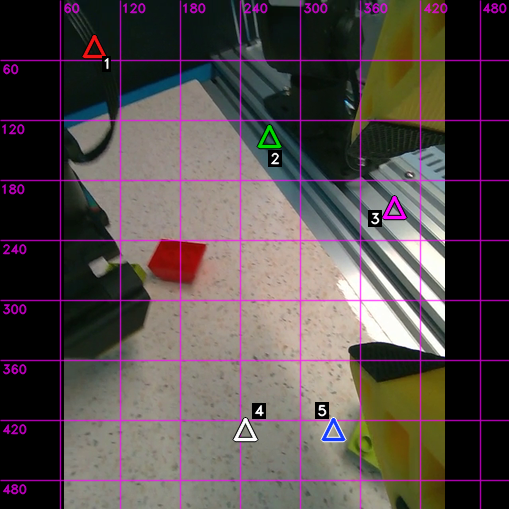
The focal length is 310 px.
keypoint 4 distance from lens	8.3 inches.
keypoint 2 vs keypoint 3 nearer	Keypoint 3.
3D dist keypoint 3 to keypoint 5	8.1 inches.
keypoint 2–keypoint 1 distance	11.7 inches.
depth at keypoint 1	5.1 inches.
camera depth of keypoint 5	8.0 inches.
